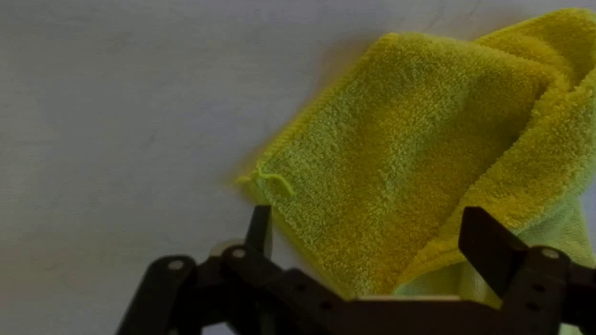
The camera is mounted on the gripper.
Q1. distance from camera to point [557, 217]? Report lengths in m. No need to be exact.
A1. That's 0.19 m.

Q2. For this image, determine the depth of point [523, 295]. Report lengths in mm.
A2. It's roughly 88 mm from the lens.

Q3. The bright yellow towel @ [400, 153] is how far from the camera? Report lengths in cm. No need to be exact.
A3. The camera is 19 cm from the bright yellow towel @ [400, 153].

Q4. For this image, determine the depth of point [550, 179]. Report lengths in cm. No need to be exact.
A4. About 17 cm from the camera.

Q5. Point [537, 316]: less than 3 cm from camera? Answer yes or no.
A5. no

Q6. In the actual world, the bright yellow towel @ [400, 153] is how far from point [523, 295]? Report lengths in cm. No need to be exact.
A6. About 11 cm, straight-line.

